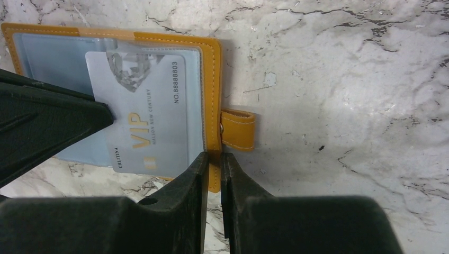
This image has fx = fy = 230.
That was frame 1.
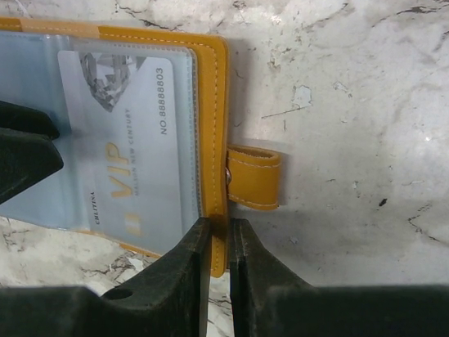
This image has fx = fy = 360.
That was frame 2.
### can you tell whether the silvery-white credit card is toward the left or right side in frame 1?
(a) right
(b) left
b

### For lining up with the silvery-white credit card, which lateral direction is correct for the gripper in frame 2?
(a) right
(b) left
b

